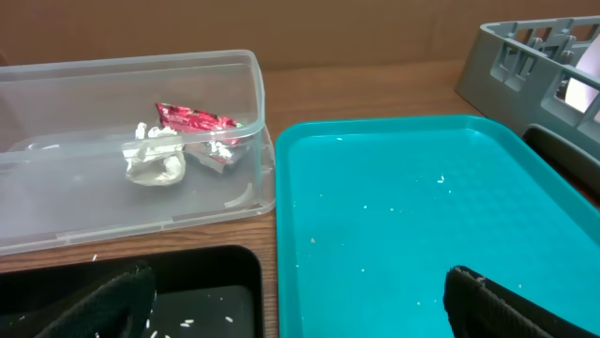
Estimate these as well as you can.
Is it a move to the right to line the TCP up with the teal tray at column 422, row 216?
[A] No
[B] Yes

B

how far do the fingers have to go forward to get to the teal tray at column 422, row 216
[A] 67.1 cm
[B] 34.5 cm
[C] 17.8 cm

C

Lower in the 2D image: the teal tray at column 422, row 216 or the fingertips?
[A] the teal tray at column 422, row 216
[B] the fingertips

B

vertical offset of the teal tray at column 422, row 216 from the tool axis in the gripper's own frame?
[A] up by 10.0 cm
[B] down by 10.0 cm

B

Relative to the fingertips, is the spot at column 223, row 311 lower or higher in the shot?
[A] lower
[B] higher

A

